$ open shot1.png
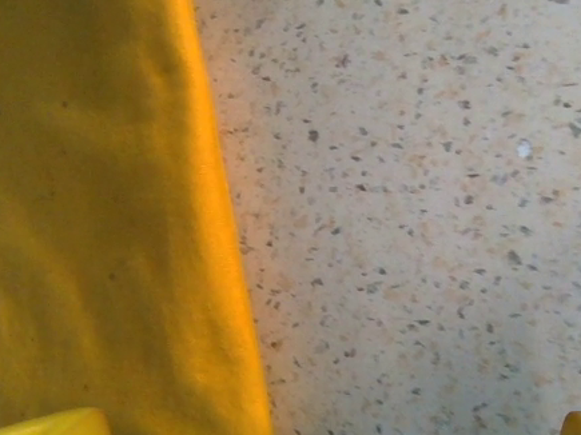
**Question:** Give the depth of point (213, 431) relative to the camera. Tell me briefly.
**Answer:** 162 mm or so.

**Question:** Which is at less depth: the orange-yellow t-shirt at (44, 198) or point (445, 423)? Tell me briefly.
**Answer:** Going with point (445, 423).

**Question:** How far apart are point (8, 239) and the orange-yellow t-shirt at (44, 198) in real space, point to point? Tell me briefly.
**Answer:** About 25 mm, straight-line.

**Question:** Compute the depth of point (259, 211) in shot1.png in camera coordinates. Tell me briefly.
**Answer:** 170 mm or so.

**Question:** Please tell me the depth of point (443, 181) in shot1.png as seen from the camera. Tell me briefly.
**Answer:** It's about 147 mm away.

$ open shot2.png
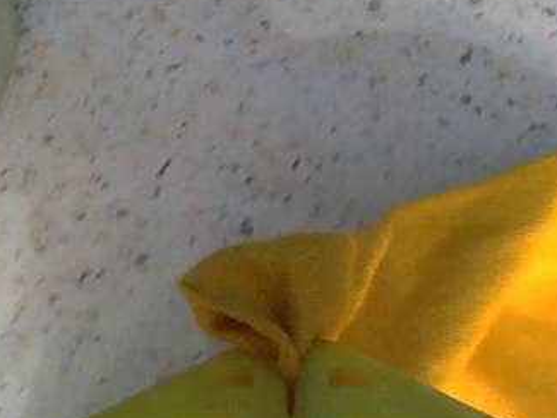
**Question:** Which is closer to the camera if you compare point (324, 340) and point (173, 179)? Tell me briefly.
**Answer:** It looks like point (324, 340) is nearer.

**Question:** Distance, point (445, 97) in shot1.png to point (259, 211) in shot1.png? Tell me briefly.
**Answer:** Approximately 67 mm.

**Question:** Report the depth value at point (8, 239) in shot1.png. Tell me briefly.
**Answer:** 208 mm.

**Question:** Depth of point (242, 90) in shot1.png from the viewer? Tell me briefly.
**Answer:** It's 175 mm away.

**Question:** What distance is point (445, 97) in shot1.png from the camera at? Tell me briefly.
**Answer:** Around 148 mm.

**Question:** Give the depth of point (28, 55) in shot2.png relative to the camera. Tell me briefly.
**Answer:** Depth: 175 mm.

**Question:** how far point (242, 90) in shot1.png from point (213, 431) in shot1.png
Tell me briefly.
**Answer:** Approximately 111 mm.

